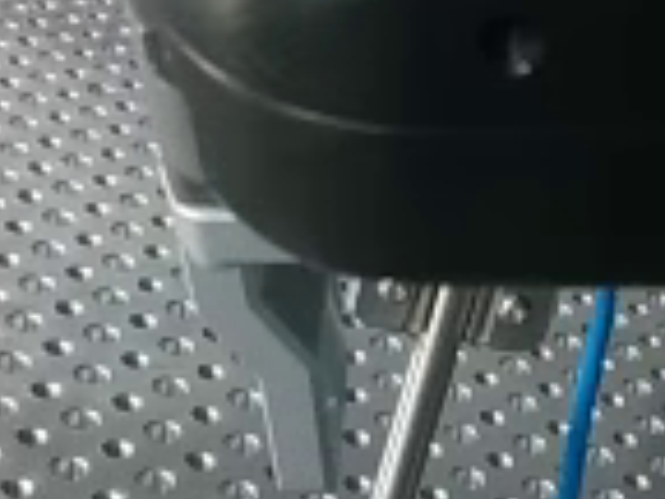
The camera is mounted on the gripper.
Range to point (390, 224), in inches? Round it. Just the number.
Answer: 4
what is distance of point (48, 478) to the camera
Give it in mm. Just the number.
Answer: 334
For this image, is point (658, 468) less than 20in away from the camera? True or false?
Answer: True.
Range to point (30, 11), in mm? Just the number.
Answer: 583
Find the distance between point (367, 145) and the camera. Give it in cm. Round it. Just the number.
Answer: 9
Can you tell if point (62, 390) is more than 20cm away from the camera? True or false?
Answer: True.
